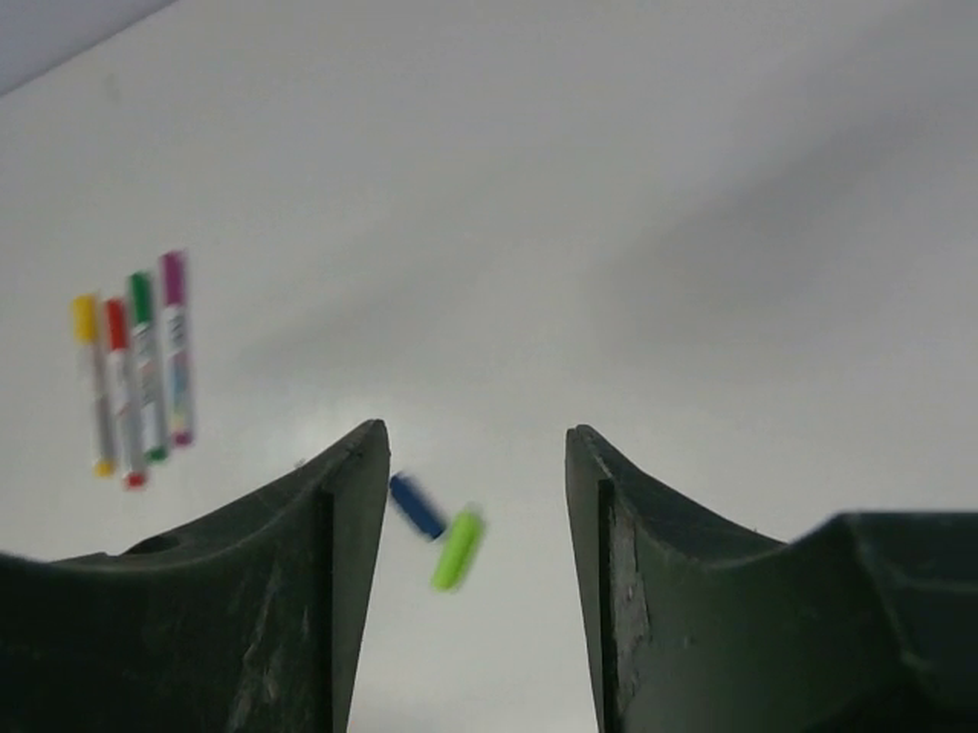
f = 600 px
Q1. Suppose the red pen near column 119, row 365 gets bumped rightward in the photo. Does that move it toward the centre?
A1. Yes.

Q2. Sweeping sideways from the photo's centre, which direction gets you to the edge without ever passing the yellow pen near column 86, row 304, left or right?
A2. Right.

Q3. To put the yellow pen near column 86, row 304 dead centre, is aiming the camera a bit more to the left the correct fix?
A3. Yes.

